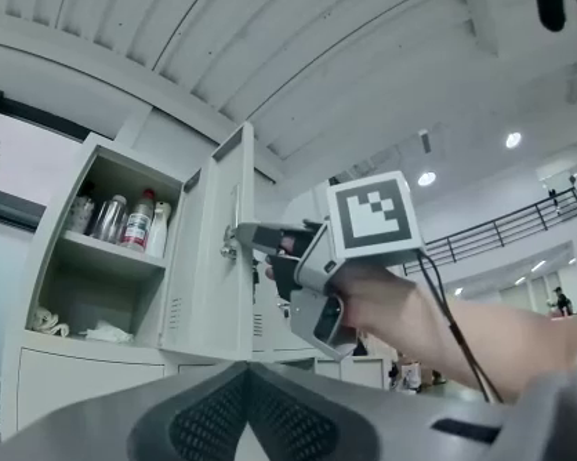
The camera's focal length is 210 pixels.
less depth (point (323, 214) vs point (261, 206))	point (261, 206)
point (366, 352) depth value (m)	1.91
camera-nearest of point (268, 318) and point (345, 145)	point (268, 318)
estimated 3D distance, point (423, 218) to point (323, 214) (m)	5.45
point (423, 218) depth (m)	6.34
